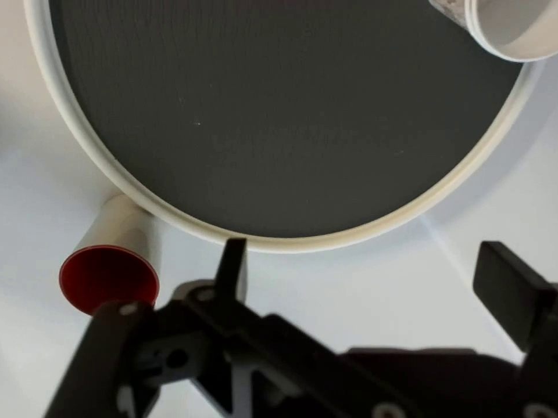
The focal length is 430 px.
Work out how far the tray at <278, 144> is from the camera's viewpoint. It's roughly 0.429 meters from the lens.
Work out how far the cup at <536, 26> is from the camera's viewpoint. It's roughly 0.306 meters from the lens.
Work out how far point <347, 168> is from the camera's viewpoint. It's roughly 0.450 meters from the lens.
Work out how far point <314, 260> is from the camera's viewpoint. It's roughly 0.536 meters from the lens.
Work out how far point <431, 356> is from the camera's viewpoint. It's roughly 0.095 meters from the lens.
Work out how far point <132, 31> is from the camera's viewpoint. It's roughly 0.365 meters from the lens.
